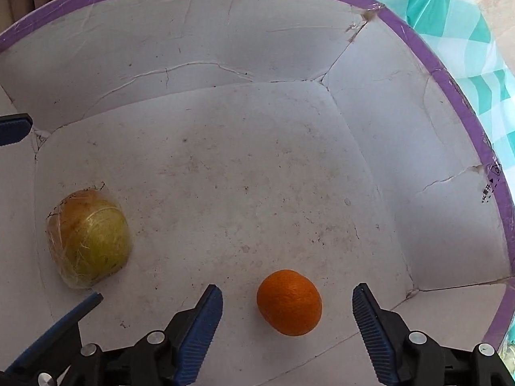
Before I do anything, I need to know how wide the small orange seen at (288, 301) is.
I'd put it at 4.2 centimeters.

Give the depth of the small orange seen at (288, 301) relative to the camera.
Close to 13.7 centimeters.

